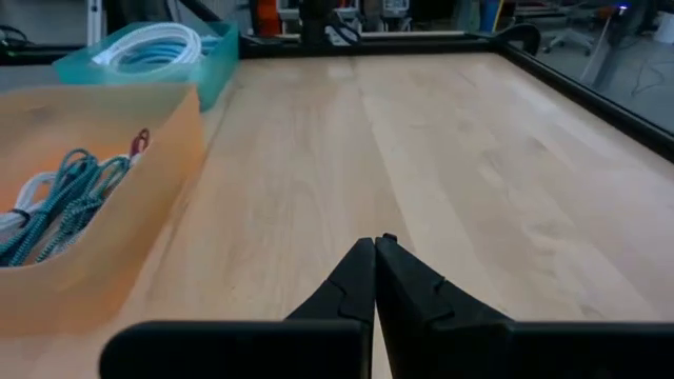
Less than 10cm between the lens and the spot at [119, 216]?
no
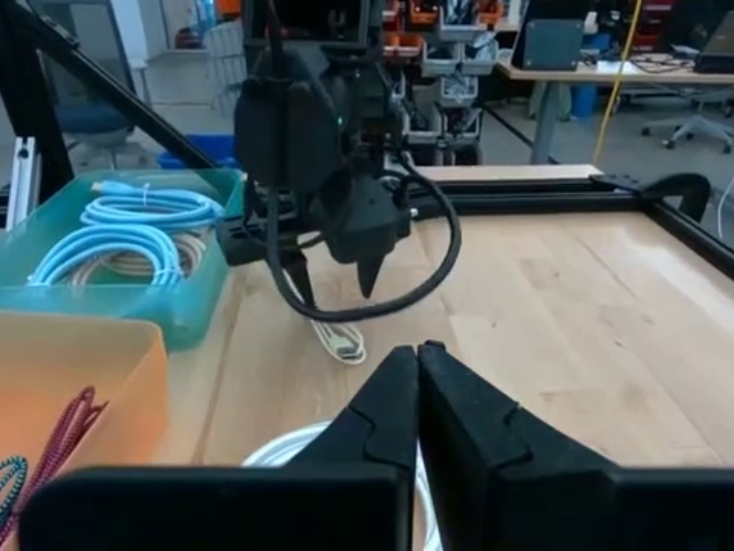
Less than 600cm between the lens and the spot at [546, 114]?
yes
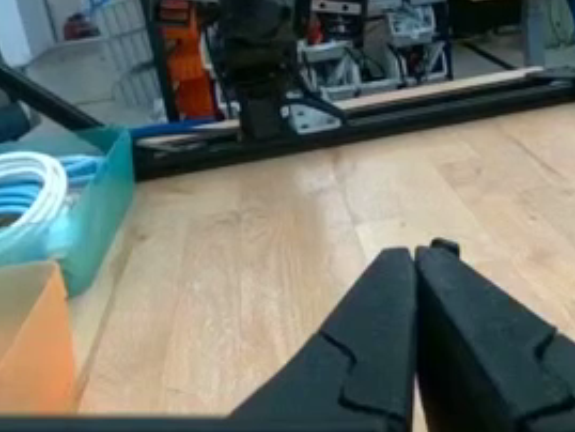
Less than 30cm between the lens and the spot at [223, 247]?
no
